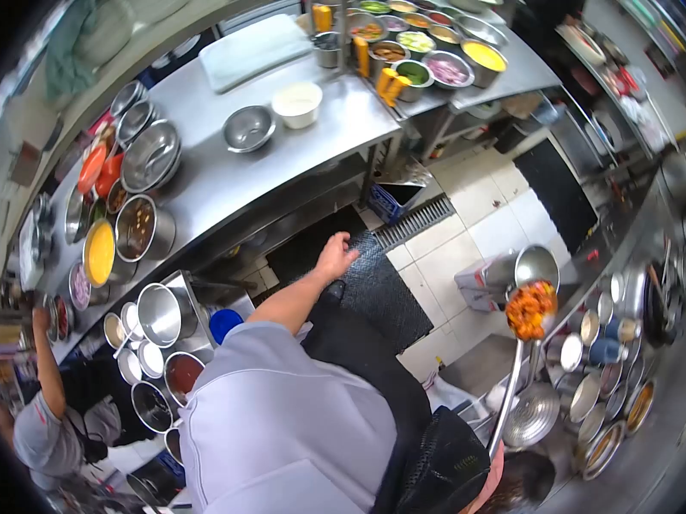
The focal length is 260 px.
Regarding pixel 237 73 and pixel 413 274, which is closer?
pixel 237 73

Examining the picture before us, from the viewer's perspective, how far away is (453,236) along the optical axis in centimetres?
152.4

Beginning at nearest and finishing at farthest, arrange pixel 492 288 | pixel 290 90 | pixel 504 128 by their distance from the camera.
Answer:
1. pixel 290 90
2. pixel 492 288
3. pixel 504 128

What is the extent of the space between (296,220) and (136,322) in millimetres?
888

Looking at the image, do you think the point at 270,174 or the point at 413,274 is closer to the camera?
the point at 270,174

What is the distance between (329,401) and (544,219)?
2.037 meters

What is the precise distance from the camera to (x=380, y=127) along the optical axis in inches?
26.73

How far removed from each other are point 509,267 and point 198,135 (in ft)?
4.542

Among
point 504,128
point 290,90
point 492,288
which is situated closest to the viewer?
point 290,90

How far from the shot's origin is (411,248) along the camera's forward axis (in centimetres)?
150.6

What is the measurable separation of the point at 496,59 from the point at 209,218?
107.4 cm

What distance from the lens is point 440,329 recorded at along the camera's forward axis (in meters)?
1.429

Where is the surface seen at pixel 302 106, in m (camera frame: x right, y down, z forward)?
(-0.118, -0.414, 0.640)

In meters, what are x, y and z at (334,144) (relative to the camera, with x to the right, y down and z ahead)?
(-0.028, -0.312, 0.688)

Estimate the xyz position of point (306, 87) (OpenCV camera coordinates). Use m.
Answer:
(-0.116, -0.493, 0.651)

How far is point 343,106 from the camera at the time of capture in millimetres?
731

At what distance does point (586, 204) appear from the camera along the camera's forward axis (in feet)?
4.865

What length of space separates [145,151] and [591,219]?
2.840m

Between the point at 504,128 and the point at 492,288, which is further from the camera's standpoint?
the point at 504,128

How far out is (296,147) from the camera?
71.5 cm

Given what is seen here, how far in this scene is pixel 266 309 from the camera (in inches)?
16.61

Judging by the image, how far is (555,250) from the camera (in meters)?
1.462

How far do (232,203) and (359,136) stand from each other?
397 millimetres
